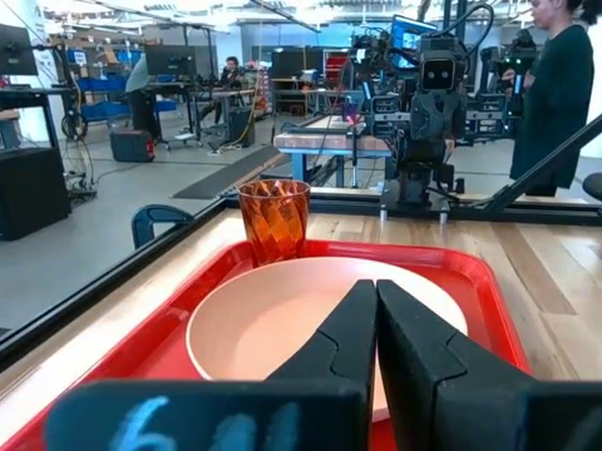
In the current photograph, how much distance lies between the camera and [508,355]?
1.124 ft

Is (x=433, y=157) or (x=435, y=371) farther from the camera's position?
(x=433, y=157)

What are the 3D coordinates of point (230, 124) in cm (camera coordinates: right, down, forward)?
(-87.9, -127.5, 525.2)

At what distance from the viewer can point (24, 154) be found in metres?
3.133

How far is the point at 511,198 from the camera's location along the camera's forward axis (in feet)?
2.272

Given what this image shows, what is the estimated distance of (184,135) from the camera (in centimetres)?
549.7

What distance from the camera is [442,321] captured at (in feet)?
0.252

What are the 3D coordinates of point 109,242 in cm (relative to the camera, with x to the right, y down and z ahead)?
(-130.7, 11.7, 292.8)

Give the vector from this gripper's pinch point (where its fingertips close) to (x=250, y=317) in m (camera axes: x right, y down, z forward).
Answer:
(-0.073, 0.075, 0.319)

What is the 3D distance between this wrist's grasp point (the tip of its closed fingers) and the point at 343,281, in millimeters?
378

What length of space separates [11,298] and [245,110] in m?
3.583

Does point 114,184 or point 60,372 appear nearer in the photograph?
point 60,372

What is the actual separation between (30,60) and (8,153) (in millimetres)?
1238

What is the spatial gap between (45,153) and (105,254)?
114.1 centimetres

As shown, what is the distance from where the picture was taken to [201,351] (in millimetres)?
347

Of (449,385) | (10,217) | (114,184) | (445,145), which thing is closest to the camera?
(449,385)

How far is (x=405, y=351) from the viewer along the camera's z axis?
72 mm

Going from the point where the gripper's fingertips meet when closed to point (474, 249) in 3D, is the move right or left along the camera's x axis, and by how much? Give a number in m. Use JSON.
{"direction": "right", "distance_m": 0.244}

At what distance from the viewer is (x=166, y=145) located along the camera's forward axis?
575.7cm

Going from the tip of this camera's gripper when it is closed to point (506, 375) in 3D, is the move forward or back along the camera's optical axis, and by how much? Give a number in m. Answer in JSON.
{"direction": "back", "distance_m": 0.051}

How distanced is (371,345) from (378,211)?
70.7 centimetres

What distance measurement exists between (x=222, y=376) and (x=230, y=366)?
17 millimetres

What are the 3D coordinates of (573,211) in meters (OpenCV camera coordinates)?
(0.501, -0.027, 0.697)

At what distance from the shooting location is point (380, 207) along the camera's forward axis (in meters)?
0.746

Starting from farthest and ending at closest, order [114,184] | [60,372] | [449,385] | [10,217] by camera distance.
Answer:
[114,184]
[10,217]
[60,372]
[449,385]

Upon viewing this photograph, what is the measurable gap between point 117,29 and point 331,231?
5.397 meters

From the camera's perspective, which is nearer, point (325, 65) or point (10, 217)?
point (10, 217)
